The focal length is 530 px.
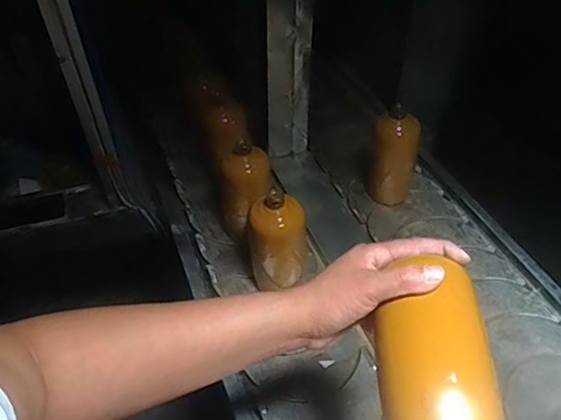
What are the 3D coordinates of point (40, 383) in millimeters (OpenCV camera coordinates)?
(-155, 112, 349)

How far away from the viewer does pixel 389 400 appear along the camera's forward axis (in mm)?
383

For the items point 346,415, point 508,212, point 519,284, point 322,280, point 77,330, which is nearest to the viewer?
point 77,330

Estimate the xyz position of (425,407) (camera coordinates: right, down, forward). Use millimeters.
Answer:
(100, 137, 365)

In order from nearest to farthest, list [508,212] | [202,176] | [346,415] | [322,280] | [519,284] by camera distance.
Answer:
[322,280], [346,415], [519,284], [202,176], [508,212]

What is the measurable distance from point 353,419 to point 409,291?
0.38 meters

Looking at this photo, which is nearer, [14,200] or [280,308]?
[280,308]

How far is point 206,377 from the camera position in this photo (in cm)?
40.6

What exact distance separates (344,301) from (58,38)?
603mm

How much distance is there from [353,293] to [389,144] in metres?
0.54

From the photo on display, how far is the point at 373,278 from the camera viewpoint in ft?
1.30

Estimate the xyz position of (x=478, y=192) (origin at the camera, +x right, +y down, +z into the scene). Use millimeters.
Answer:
(626, -54, 1660)

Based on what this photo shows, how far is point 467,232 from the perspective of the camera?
3.025 feet

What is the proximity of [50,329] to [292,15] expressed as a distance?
656 millimetres

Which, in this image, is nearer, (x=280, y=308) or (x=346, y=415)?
(x=280, y=308)

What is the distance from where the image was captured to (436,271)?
0.39 meters

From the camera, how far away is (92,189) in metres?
1.05

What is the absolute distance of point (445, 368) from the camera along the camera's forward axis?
372 mm

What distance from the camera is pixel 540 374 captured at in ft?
2.42

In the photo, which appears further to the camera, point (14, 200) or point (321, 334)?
point (14, 200)

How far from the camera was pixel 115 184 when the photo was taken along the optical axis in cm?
96.6

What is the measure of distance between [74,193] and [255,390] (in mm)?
551

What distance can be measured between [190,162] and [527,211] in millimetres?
1128
